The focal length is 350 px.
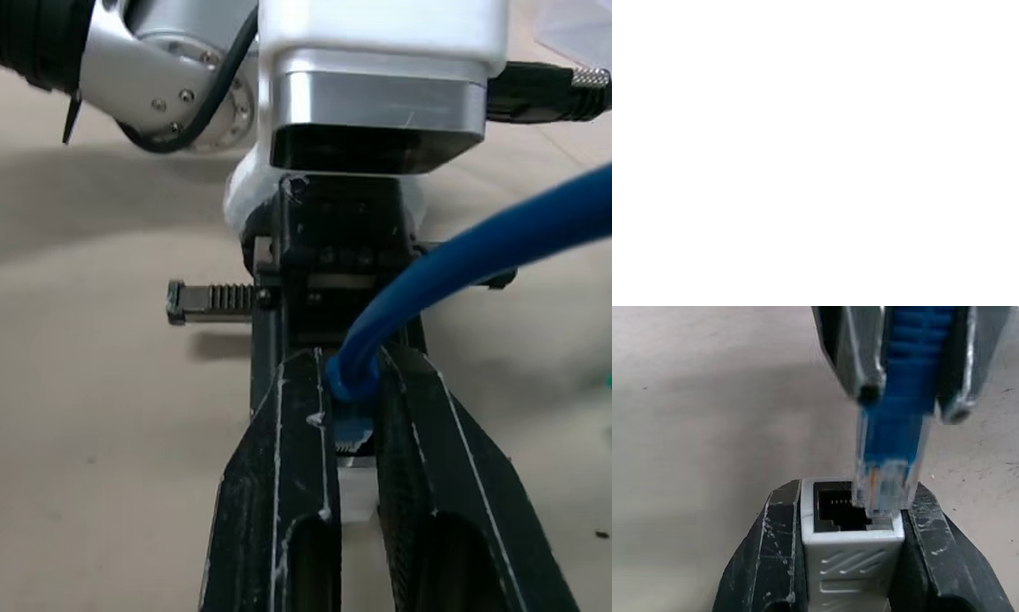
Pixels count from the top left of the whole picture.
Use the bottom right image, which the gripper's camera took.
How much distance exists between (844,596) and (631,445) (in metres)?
0.10

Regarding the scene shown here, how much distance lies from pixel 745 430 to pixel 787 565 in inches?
3.00

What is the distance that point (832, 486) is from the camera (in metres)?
0.08

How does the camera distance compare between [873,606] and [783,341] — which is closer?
[873,606]

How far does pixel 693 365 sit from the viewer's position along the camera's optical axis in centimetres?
16.3

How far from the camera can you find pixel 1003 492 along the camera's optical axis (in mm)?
105

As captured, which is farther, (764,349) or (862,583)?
(764,349)

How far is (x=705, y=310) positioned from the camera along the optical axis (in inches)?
8.21

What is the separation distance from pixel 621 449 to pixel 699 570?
0.06 meters

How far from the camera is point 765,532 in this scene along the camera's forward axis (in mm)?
68

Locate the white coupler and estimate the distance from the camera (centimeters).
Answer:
[848, 556], 7.0 centimeters

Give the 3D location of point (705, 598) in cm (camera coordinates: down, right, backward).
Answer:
(3.5, -2.8, -8.5)

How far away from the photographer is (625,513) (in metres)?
0.10

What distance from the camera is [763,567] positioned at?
6.1 centimetres

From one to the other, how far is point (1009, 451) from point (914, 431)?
0.251ft

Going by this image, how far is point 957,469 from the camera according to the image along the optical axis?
0.371ft

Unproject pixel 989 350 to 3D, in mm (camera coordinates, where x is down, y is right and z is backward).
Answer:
(-16, 25, -51)
